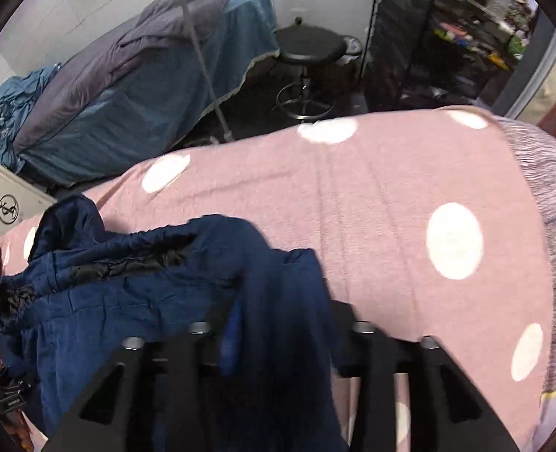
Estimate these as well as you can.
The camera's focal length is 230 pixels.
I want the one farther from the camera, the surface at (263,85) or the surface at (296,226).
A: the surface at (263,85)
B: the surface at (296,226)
A
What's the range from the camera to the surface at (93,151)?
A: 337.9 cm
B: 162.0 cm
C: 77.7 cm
C
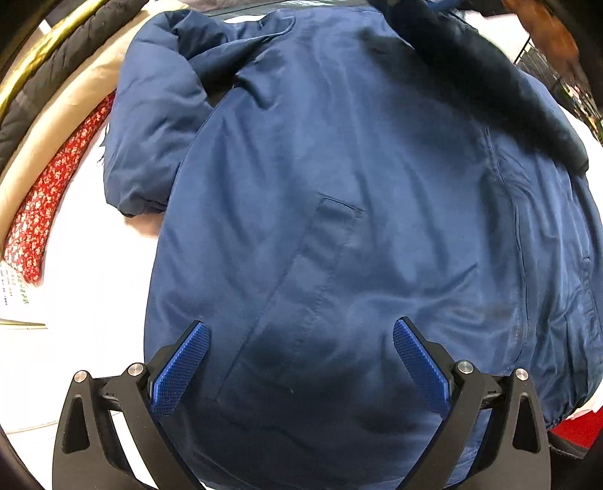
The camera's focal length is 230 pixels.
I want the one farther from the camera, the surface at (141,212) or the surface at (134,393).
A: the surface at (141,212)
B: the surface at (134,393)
A
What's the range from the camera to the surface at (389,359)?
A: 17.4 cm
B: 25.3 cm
A
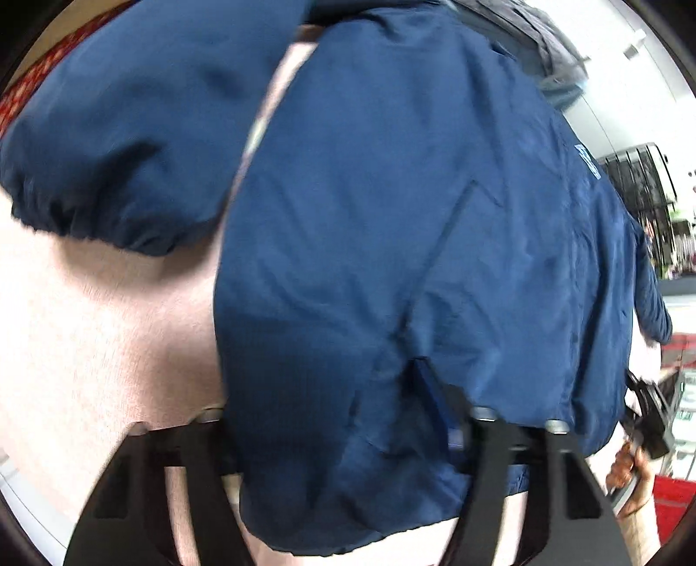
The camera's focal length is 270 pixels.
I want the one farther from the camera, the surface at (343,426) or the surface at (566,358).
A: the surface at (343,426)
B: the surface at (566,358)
B
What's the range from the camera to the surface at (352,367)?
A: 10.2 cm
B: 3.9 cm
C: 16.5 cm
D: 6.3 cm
A
